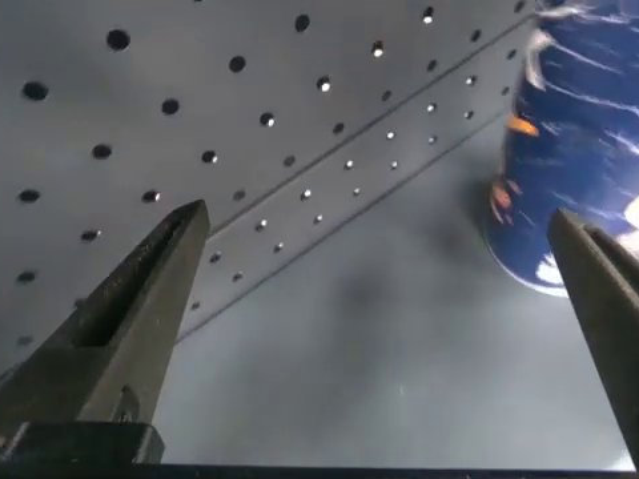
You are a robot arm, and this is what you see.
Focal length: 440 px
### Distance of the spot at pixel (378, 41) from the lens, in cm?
Roughly 17 cm.

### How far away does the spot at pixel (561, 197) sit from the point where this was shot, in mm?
Roughly 149 mm.

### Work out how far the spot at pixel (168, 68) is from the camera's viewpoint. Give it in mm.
Roughly 139 mm.

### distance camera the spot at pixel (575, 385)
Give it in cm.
Roughly 18 cm.

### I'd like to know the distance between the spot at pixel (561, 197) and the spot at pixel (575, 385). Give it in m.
Roughly 0.09 m.

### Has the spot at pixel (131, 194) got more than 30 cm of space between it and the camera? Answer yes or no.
No.

